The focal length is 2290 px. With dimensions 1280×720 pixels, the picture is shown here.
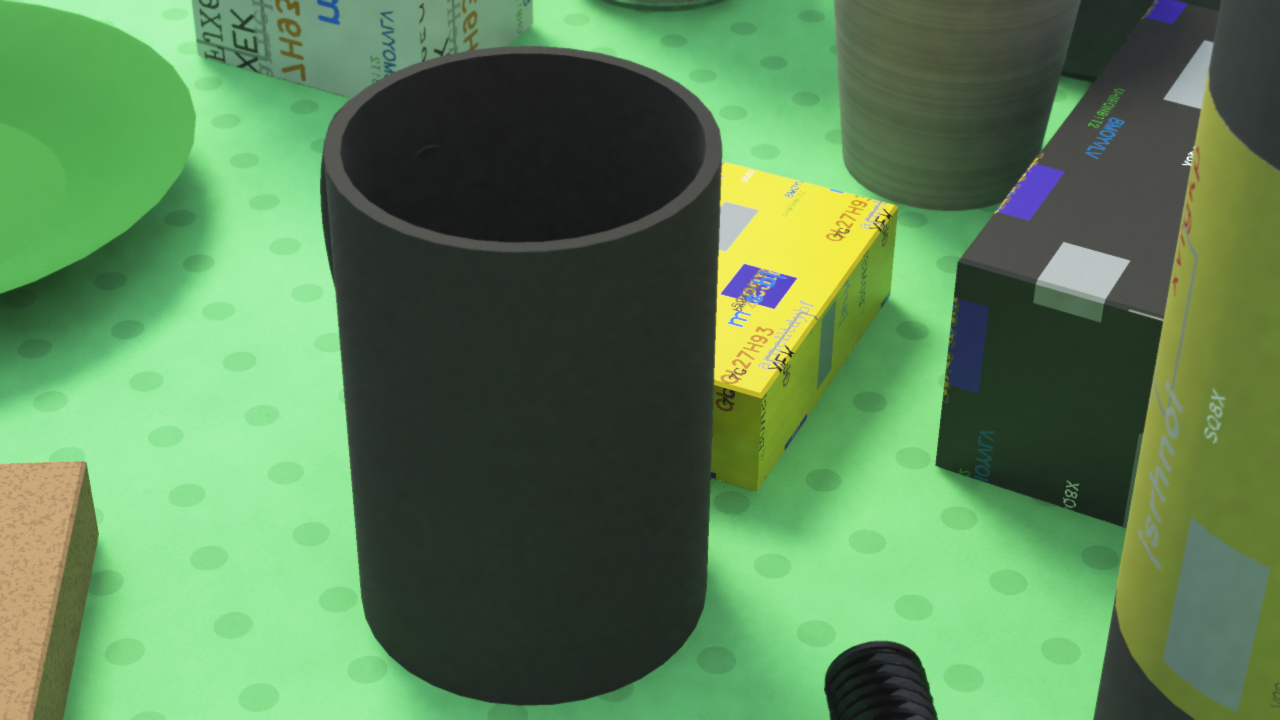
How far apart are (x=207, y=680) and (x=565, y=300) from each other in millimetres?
123

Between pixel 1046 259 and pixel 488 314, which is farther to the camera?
pixel 1046 259

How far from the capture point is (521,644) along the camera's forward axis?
45.0cm

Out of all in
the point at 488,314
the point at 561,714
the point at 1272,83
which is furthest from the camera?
the point at 561,714

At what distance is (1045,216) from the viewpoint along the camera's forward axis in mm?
502

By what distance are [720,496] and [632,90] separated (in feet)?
0.351

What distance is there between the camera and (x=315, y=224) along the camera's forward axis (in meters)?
0.602

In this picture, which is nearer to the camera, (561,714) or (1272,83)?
(1272,83)

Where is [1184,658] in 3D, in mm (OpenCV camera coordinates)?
(95, 52, 399)

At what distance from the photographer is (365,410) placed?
0.436 meters

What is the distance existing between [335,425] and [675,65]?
19.0 cm

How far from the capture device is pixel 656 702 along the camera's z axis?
46.1 cm

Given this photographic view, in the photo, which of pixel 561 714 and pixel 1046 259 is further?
pixel 1046 259

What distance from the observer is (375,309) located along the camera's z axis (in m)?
0.416

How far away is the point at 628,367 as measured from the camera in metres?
0.417

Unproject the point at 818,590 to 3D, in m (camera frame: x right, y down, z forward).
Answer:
(0.038, 0.049, 0.489)

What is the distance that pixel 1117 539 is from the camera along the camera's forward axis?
50.3 cm

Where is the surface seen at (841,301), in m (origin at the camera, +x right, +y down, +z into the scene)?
(0.047, -0.014, 0.536)

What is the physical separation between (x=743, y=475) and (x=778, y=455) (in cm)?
1.3

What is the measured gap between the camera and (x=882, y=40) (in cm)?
58.2

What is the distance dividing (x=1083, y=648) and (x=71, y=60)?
0.332 m

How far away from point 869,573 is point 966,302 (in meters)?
0.062

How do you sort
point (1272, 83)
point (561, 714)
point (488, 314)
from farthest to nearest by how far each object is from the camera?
point (561, 714) > point (488, 314) > point (1272, 83)
